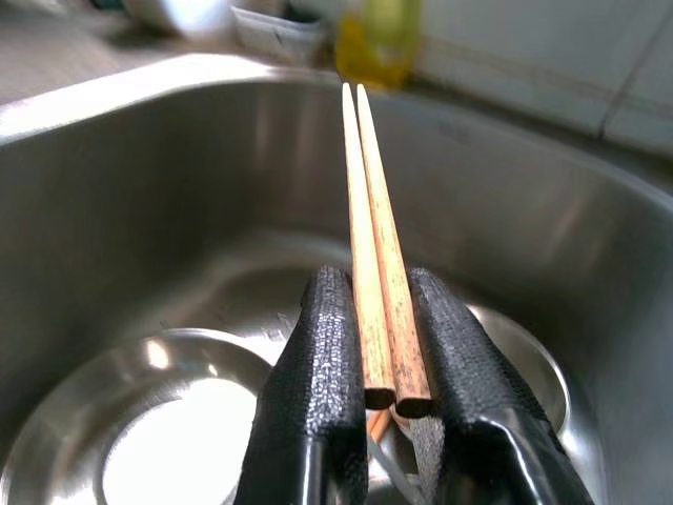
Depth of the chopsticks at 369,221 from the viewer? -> 11.4cm.
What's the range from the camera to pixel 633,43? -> 34.9cm.
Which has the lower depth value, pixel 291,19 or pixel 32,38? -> Pixel 32,38.
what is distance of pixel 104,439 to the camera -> 30.6cm.
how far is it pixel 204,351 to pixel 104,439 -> 9.0cm.
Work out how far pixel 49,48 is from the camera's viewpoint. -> 34.7cm.
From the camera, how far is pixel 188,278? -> 41.7cm.
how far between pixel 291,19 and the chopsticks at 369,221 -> 39.9cm.
